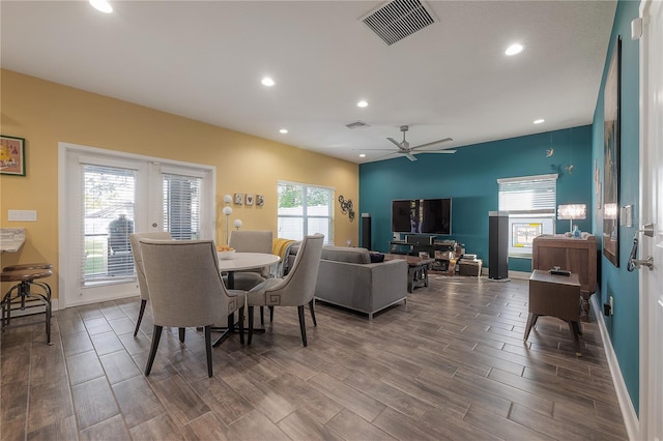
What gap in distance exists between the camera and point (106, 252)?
375 cm

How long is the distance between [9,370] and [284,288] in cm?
201

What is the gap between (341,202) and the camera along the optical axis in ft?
24.3

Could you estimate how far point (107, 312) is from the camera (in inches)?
128

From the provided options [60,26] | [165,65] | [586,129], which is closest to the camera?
[60,26]

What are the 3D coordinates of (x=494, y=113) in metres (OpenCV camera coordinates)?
(2.53, -1.66, 4.19)

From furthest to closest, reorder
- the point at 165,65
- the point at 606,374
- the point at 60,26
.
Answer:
1. the point at 165,65
2. the point at 60,26
3. the point at 606,374

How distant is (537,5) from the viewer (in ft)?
6.81

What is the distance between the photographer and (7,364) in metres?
2.02

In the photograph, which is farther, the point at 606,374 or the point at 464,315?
the point at 464,315

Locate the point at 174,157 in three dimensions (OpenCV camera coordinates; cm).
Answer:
(-249, -99, 429)

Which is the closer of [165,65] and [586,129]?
[165,65]

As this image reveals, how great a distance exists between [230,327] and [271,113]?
3147 mm

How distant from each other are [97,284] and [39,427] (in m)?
2.74

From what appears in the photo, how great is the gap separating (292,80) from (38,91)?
9.84ft

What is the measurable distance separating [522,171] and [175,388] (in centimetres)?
629

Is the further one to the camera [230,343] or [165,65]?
[165,65]

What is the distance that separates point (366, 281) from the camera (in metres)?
3.03

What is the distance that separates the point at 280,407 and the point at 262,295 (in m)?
0.92

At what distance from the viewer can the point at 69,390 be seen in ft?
5.74

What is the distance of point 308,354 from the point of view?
2.24 metres

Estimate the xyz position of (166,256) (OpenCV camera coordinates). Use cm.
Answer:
(-109, 24, 179)

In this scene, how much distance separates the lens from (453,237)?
624 centimetres
